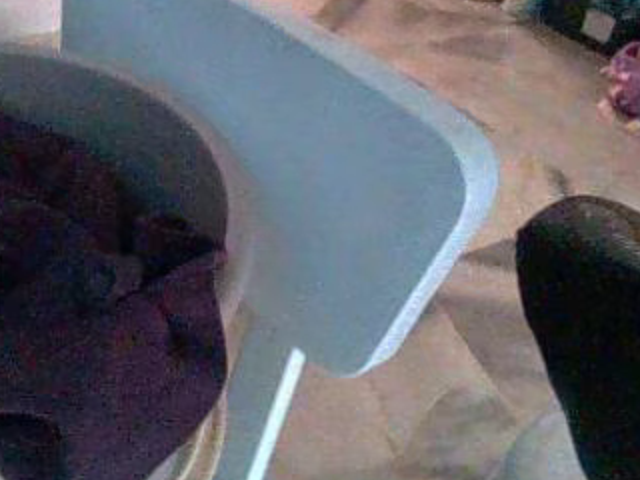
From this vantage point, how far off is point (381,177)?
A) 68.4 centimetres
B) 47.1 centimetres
B) 47.1 centimetres
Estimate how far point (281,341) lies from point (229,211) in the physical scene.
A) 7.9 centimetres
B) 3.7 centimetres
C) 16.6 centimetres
C) 16.6 centimetres
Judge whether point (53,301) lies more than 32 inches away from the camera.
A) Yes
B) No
B) No
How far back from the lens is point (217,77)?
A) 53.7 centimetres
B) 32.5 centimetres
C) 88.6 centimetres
A) 53.7 centimetres
